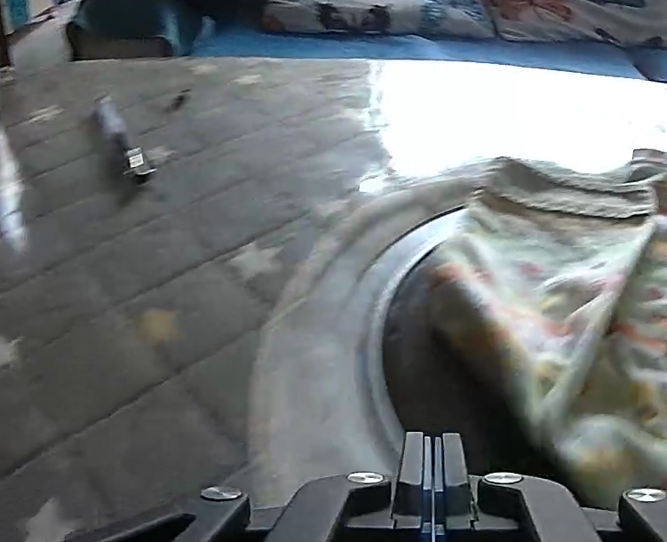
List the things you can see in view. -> A black gripper, a light patterned garment, a round area with a pale rim, a small slim object with a dark tip, a grey star-patterned surface, and blue seating with patterned fabric behind it.
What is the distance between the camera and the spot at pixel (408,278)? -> 0.306 m.
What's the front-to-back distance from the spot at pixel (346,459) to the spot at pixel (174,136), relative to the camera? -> 0.208 m.
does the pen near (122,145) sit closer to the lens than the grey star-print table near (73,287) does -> No.
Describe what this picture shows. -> A black gripper is held over a grey surface with a star pattern, where a light patterned garment lies partly over a round, dark-centred area with a pale rim.
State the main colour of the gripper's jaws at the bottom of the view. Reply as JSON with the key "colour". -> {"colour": "black"}
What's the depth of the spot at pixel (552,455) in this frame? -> 0.207 m.
